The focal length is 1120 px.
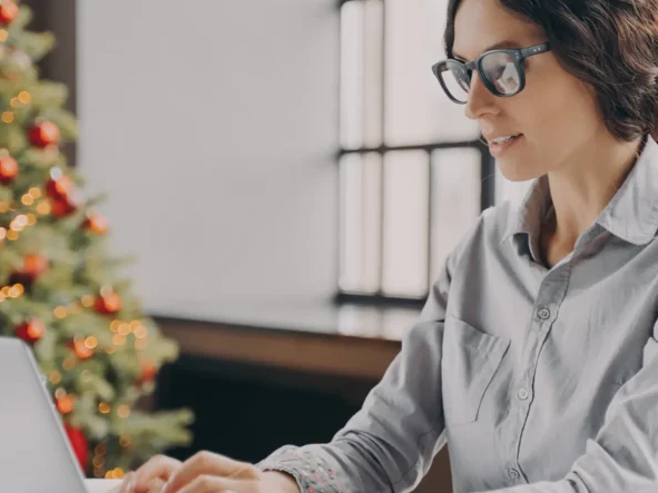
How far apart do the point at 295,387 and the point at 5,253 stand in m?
0.97

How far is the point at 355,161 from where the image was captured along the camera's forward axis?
417 cm

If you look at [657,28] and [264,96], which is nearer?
[657,28]

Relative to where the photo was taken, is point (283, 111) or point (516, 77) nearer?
point (516, 77)

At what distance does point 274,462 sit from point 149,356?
5.84ft

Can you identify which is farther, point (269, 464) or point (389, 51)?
point (389, 51)

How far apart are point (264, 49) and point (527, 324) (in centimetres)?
282

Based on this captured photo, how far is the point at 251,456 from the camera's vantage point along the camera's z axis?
11.6ft

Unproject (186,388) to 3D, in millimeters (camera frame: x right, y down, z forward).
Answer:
(-454, 455, 3588)

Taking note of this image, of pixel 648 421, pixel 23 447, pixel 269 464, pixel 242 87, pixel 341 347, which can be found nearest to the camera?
pixel 23 447

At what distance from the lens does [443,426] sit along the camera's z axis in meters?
1.44

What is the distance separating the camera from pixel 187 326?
3.51 m

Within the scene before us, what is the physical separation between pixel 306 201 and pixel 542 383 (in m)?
2.89

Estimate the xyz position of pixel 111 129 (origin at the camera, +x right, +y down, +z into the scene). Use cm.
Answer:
(-69, -37, 360)

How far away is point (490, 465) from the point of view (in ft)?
4.36

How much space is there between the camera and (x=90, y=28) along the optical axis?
11.7ft

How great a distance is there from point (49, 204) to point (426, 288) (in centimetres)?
146

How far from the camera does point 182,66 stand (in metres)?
3.79

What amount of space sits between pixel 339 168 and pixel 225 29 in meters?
0.68

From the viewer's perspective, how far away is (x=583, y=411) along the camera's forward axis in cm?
122

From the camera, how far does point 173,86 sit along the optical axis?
12.4 ft

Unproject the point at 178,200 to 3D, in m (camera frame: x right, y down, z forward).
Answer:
(-0.50, -0.15, 3.79)

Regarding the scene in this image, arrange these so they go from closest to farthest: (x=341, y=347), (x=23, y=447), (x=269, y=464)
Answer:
(x=23, y=447) → (x=269, y=464) → (x=341, y=347)
